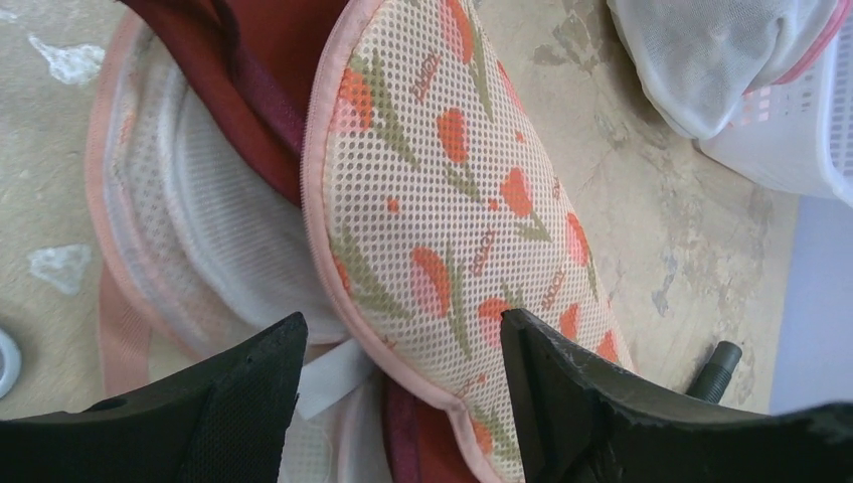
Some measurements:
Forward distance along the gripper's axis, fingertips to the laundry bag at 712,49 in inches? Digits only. 7.4
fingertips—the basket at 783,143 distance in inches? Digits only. 13.9
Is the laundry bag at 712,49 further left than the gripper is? no
